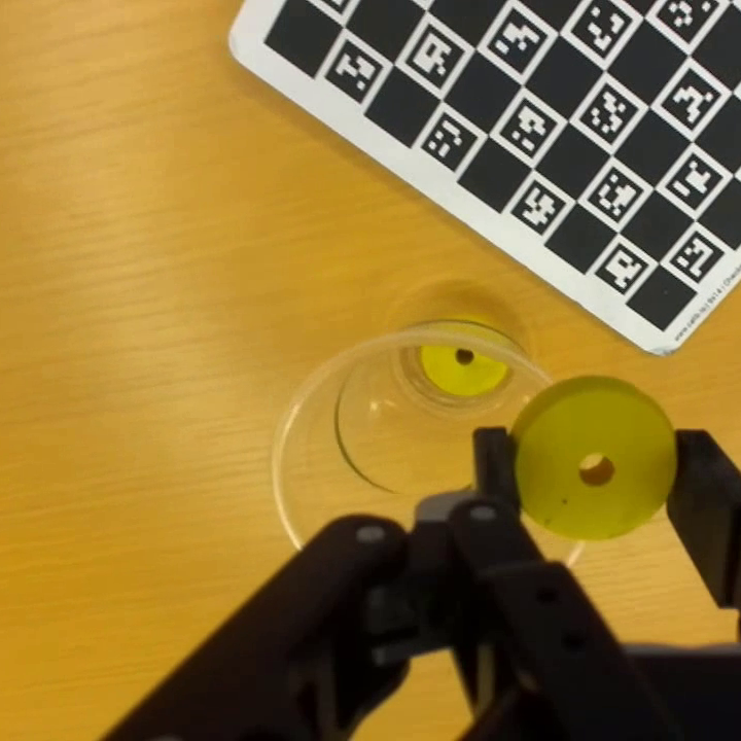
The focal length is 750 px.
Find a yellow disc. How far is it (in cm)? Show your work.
Location: (584, 416)
Edge pixels: (586, 376), (604, 540)
Size in the image = √((604 − 586)² + (540 − 376)²) = 165 px
Real size ≈ 3.7 cm
Distance from the camera = focal length × real size / size in the image = 750 × 3.7 / 165 = 16.8 cm
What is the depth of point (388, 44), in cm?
25.5
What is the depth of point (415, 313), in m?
0.312
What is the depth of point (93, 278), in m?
0.317
